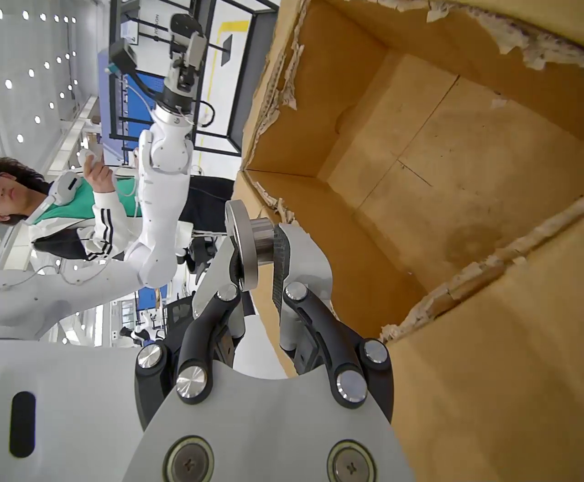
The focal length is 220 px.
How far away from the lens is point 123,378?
0.329m

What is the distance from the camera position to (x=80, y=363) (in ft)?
1.032

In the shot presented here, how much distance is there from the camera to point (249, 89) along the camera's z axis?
141.2 centimetres

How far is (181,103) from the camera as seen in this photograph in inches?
16.48

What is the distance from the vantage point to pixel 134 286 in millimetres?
526

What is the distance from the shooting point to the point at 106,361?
0.334 meters

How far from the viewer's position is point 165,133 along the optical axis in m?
0.438
